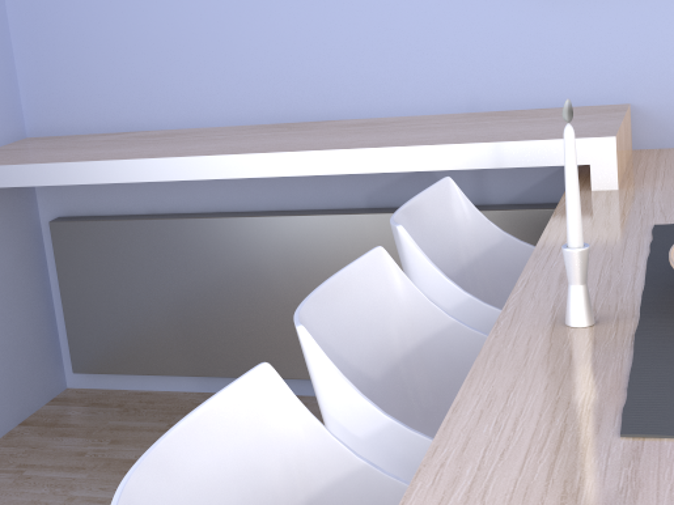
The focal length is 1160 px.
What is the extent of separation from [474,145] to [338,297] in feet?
2.80

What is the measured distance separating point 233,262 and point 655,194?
4.33ft

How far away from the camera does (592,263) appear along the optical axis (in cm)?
210

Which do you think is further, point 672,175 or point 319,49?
point 319,49

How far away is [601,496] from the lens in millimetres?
1268

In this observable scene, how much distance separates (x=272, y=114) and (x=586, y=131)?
994 millimetres

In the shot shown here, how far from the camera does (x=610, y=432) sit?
1420mm

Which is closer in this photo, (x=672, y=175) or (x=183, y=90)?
(x=672, y=175)

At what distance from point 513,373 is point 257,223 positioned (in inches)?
70.9

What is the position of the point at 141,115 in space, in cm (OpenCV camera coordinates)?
(-59, -41, 346)

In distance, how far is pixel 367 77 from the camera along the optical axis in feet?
10.5

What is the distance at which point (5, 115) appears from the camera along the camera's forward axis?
3489 millimetres

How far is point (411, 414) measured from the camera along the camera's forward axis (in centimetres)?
210

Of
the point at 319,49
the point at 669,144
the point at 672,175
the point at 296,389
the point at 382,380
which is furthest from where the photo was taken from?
the point at 296,389

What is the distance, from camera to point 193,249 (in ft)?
11.3

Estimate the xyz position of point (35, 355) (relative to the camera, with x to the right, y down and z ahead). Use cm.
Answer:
(-95, 32, 364)

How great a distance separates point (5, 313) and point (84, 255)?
0.29 metres

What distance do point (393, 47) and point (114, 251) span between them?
1065mm

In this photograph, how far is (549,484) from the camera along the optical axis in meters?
1.31

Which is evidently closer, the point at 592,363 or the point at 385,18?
the point at 592,363

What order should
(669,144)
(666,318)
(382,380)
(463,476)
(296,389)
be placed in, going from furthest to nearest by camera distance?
(296,389), (669,144), (382,380), (666,318), (463,476)

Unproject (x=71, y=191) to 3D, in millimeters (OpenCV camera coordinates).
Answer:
(-833, -191, 3603)

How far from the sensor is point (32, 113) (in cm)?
357
